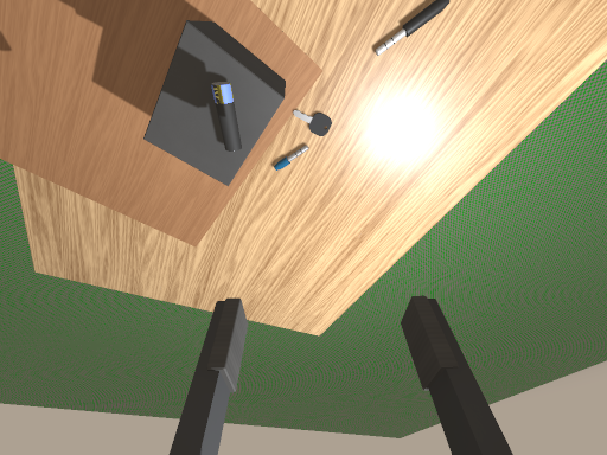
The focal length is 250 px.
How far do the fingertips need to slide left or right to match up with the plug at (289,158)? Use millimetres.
26 mm to the left
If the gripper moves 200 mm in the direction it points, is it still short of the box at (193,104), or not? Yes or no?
no
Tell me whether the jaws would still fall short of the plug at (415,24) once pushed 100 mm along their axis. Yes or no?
yes
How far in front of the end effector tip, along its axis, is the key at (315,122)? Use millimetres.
approximately 233 mm
